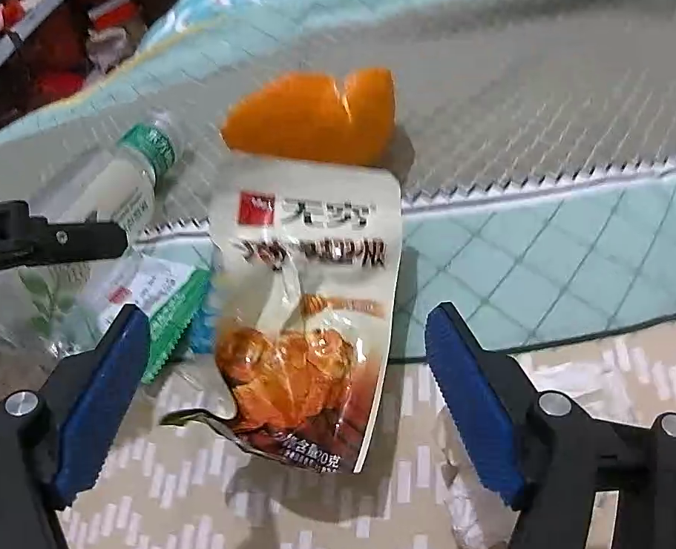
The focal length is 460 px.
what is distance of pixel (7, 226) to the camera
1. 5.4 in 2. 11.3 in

1

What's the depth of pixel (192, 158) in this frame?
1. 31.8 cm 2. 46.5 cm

1

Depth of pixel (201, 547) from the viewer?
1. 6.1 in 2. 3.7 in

1

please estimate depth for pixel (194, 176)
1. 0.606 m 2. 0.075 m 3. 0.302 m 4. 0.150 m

3

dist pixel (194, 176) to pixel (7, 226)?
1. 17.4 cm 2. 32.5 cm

1

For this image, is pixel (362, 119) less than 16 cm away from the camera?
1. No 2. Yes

1

